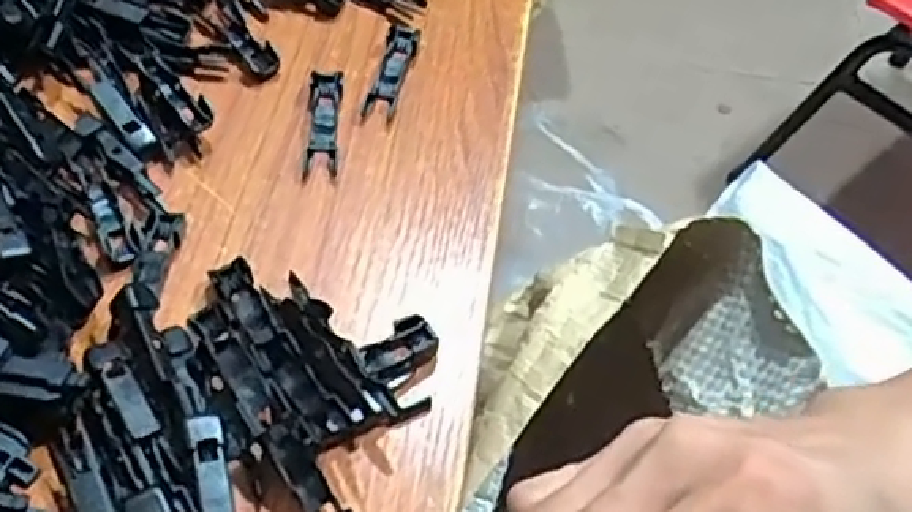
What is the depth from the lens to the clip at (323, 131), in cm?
37.3
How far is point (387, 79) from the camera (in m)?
0.39
